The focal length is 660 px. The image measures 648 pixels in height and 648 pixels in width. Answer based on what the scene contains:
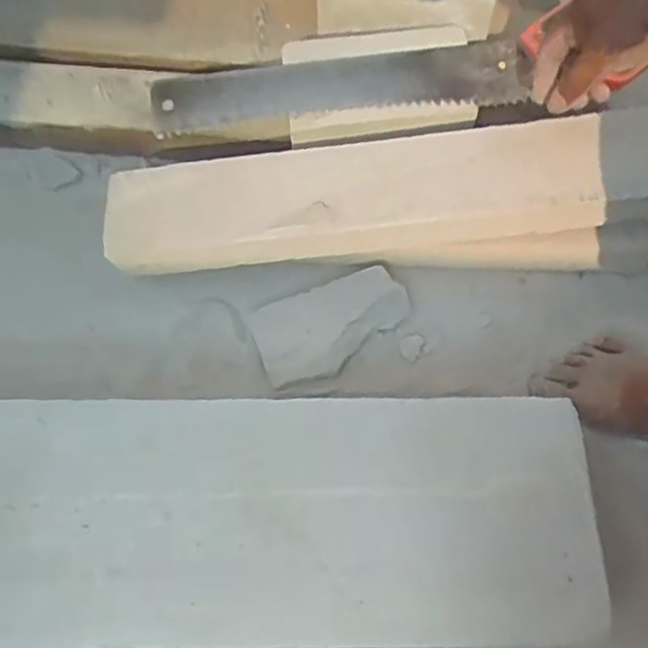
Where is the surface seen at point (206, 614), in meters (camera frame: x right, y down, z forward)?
(-0.091, 0.224, 0.508)

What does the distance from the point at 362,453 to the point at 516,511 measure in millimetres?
134

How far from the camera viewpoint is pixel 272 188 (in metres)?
0.66

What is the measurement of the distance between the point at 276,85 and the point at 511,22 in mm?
399

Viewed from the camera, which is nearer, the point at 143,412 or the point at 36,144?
the point at 143,412

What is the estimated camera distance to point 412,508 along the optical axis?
0.54 meters

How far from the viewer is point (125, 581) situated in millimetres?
522

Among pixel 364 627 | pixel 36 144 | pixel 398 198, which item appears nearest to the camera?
pixel 364 627

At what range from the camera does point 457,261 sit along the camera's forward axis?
719 millimetres

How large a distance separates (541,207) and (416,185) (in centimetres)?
12.2

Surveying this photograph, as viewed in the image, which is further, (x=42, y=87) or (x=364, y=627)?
(x=42, y=87)

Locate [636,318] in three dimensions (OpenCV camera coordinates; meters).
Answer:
(0.337, -0.006, 0.710)

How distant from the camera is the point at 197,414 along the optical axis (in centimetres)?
56.8

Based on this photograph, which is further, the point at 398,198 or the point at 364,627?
the point at 398,198

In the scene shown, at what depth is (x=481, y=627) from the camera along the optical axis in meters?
0.51

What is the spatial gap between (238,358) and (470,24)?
17.47 inches

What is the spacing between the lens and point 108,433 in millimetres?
563

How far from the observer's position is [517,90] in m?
0.73

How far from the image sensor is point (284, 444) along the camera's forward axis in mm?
555

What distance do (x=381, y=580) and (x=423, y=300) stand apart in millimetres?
308

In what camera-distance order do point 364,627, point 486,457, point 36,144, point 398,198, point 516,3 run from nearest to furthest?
point 364,627, point 486,457, point 398,198, point 36,144, point 516,3

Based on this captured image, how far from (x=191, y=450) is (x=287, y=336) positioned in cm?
17.6

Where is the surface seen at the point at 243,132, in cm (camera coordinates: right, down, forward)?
(-9.1, -21.8, 74.9)
